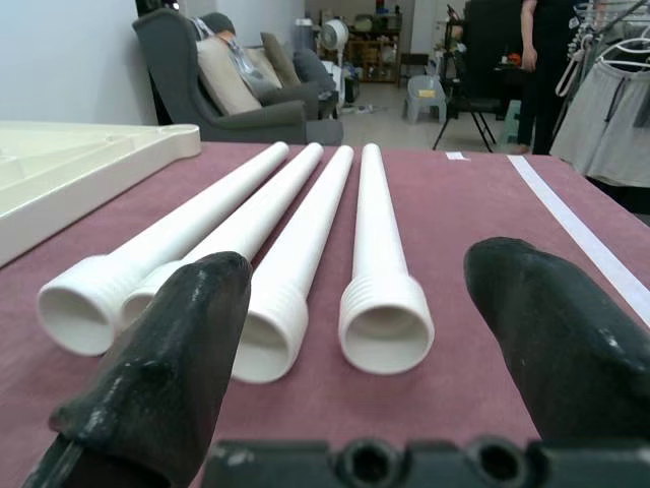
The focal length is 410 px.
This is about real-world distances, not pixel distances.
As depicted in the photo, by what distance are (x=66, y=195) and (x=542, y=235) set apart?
419mm

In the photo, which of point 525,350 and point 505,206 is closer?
point 525,350

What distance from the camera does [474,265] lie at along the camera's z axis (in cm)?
9.9

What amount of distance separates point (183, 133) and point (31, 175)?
0.584 feet

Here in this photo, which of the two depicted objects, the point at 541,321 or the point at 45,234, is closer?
the point at 541,321

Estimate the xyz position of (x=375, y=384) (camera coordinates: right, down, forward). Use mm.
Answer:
(23, 68, 189)

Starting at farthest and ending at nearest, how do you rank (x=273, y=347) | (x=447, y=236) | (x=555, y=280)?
(x=447, y=236)
(x=273, y=347)
(x=555, y=280)

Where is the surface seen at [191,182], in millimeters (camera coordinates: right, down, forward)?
(-153, -63, 466)

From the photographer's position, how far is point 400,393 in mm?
184

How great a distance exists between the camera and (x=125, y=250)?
23.6 centimetres

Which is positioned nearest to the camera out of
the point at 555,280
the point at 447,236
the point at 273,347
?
the point at 555,280

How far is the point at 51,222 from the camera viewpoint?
350 millimetres

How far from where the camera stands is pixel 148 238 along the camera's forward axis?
25.8cm

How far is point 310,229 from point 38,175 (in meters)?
0.368

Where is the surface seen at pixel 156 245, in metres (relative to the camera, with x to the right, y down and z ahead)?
(-0.106, 0.005, 0.257)

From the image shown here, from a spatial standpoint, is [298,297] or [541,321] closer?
[541,321]

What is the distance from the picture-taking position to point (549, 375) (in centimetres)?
7.1

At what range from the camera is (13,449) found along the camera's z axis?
0.159 m

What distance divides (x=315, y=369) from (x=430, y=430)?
2.31 inches

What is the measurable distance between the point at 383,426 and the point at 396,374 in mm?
30

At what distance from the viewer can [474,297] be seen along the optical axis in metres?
0.103

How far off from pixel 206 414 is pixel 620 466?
0.197 ft

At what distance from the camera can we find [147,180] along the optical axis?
1.539 feet
